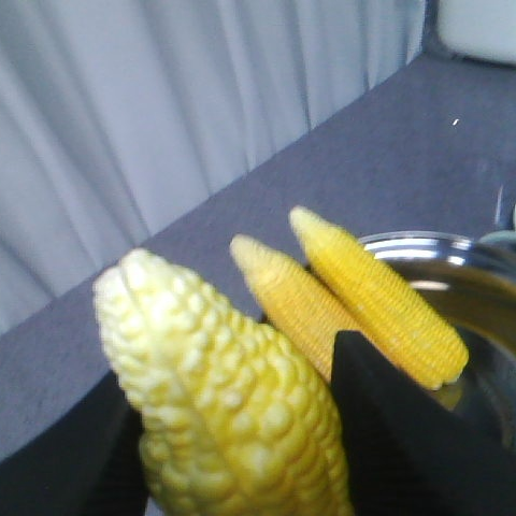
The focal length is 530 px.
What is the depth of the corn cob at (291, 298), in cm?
38.5
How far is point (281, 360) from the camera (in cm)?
9.7
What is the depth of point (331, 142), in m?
0.804
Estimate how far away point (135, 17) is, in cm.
56.2
